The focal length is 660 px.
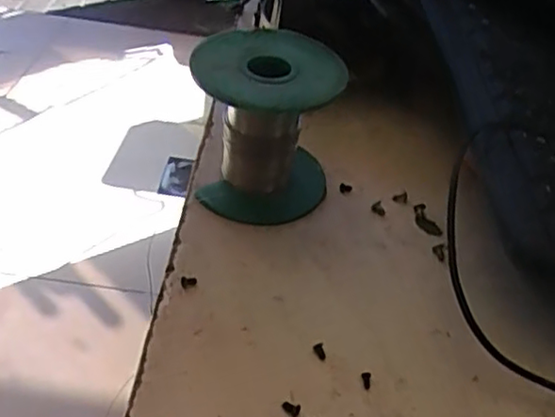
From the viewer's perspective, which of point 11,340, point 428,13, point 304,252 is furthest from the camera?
point 11,340

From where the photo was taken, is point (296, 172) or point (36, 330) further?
point (36, 330)

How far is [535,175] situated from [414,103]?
0.360 ft

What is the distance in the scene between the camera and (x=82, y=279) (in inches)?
46.48

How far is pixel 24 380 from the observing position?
104.2 cm

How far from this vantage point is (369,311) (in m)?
0.272

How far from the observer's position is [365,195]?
332 millimetres

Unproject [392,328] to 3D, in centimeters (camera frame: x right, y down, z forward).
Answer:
(4.7, 4.9, 26.7)

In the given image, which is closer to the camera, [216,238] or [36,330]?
[216,238]

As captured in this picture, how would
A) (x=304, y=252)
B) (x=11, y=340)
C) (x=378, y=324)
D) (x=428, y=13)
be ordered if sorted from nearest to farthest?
(x=378, y=324)
(x=304, y=252)
(x=428, y=13)
(x=11, y=340)

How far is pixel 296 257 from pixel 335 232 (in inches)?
1.03

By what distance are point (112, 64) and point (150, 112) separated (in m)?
0.162

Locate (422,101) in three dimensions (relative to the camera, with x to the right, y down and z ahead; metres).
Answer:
(0.080, -0.059, 0.365)

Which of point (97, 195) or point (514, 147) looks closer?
point (514, 147)

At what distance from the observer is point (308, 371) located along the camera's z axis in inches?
9.84

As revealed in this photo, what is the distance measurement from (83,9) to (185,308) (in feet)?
5.221

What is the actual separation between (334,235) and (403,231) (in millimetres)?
34

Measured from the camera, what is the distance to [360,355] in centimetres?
25.6

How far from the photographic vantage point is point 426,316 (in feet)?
0.904

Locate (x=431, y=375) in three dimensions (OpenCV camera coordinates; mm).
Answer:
(60, 65, 257)

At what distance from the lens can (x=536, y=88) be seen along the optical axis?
336mm

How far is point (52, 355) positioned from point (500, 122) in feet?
2.977

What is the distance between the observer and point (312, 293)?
0.922 ft
